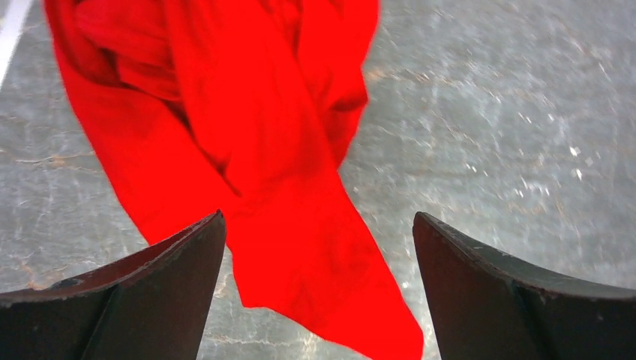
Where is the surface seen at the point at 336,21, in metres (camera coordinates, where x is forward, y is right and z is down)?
(0.263, 0.011, -0.130)

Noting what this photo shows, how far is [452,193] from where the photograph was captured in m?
0.315

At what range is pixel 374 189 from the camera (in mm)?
301

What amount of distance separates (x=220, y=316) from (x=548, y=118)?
372 millimetres

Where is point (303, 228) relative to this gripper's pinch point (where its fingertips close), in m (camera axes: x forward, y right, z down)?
(0.124, -0.015, 0.021)

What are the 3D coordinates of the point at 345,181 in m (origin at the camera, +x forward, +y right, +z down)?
(0.295, 0.020, 0.001)

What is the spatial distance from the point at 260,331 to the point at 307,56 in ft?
0.788

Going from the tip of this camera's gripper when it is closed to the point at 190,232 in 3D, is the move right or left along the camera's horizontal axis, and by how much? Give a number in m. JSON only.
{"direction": "left", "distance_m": 0.047}

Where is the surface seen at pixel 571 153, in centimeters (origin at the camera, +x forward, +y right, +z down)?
(33.6, 26.0, -2.9)

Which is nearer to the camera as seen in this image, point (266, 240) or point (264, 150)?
point (264, 150)

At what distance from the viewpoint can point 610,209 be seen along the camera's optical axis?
1.148ft

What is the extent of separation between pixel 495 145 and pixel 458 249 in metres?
0.258

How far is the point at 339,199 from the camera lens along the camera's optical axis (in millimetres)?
270

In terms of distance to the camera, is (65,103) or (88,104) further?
(65,103)

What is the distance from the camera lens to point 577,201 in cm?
34.2

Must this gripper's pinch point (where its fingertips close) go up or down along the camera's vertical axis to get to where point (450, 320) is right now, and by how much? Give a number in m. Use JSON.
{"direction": "down", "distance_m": 0.028}

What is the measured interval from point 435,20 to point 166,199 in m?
0.283

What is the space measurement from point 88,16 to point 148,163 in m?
0.099

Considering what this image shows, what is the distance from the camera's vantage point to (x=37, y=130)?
0.816 feet

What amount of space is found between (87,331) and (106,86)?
0.216 m

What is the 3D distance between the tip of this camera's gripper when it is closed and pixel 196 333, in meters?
0.066

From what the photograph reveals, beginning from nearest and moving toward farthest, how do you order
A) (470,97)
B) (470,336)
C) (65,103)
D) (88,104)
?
1. (470,336)
2. (88,104)
3. (65,103)
4. (470,97)

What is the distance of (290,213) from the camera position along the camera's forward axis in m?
0.269

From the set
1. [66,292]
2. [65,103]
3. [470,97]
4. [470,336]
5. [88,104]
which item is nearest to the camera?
[66,292]

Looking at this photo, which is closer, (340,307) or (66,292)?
(66,292)

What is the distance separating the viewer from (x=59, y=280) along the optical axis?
0.259 m

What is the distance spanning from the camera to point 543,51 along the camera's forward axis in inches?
12.66
